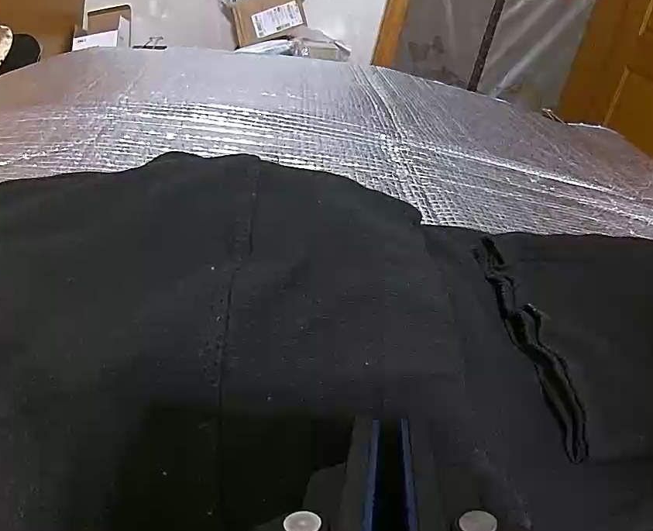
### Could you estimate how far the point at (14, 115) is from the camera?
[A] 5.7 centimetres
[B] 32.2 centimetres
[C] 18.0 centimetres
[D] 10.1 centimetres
B

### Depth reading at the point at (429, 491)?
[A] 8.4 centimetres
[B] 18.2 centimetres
A

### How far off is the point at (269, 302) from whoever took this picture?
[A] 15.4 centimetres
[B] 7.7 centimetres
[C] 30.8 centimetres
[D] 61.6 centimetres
A

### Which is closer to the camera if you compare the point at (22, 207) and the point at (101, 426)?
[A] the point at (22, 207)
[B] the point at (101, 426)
B

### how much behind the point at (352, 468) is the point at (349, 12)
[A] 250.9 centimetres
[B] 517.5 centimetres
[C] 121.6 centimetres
C

